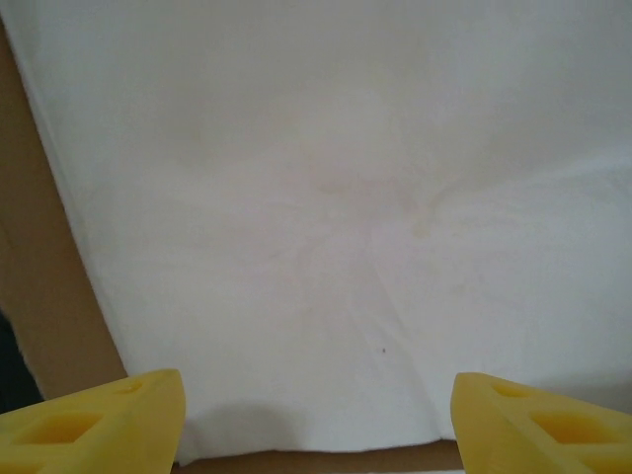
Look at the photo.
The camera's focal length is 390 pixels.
Camera-to-spot at pixel x=373, y=167 range (centimeters)? Number only.
Answer: 12.7
What's the camera depth reading for the spot at pixel x=309, y=19 (centimeters)? Number only.
Answer: 11.4
Distance of the white napkin at x=336, y=197 from the lens (centimeters)? Number only.
Answer: 13.2
